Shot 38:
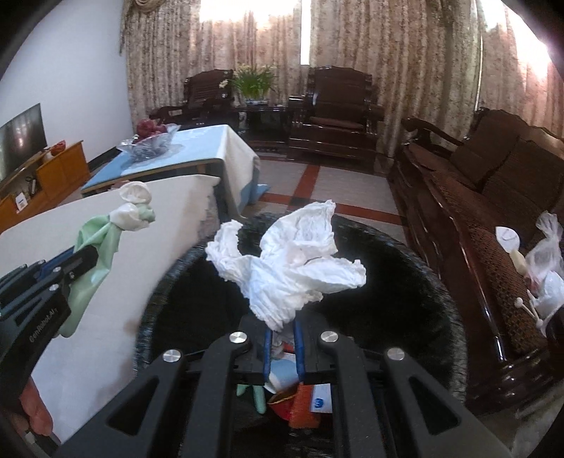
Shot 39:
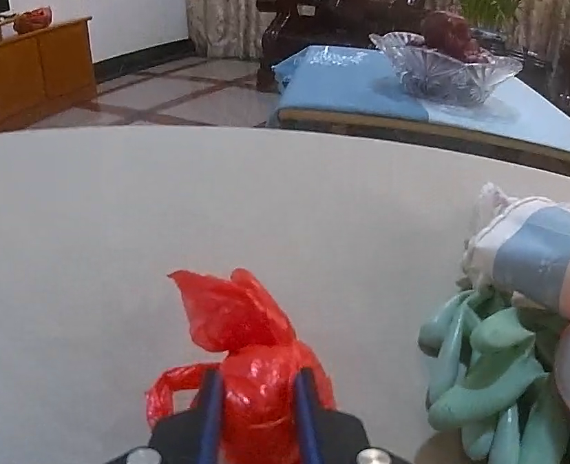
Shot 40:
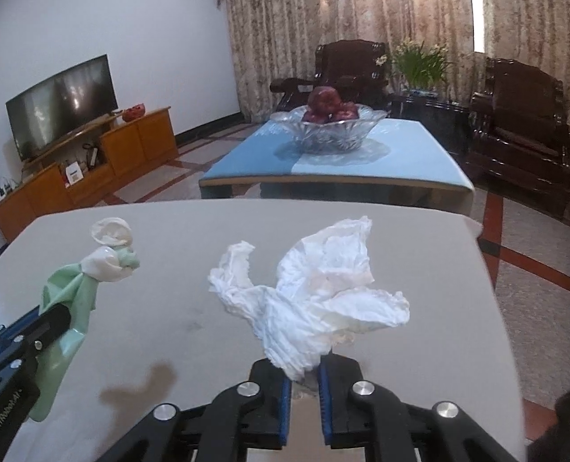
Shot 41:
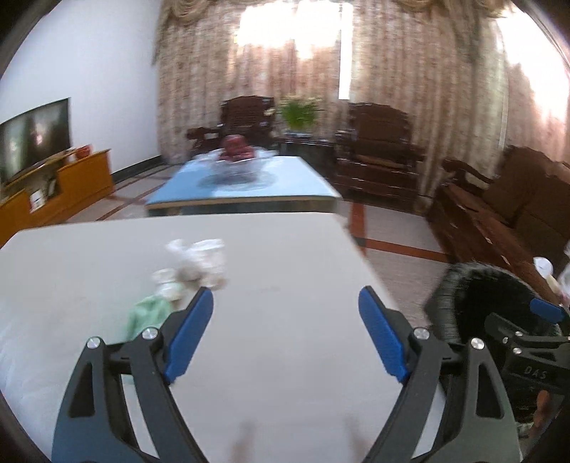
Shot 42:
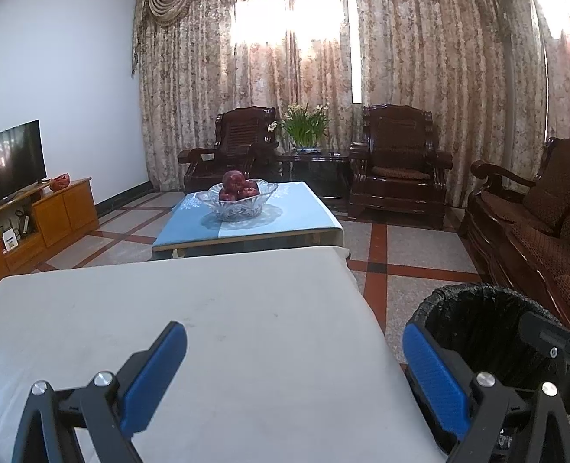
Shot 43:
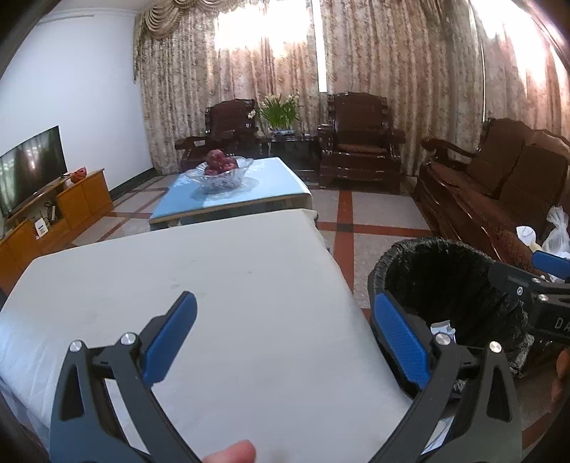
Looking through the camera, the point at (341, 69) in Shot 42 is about 7.9ft away.
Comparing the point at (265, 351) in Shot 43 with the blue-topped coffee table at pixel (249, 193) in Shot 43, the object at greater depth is the blue-topped coffee table at pixel (249, 193) in Shot 43.
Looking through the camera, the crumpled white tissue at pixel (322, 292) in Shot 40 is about 0.3ft away.
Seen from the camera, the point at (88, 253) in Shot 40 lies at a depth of 1.4ft.
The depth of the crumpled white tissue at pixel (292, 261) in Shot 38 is 0.4ft.
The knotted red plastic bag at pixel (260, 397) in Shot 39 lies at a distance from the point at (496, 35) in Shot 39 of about 7.7ft.
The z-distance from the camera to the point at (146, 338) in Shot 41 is 0.2ft.
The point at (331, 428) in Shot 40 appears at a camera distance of 0.2ft.
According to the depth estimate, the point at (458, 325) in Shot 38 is 0.5ft from the camera.
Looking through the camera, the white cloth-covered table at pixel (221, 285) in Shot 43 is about 1.3ft away.
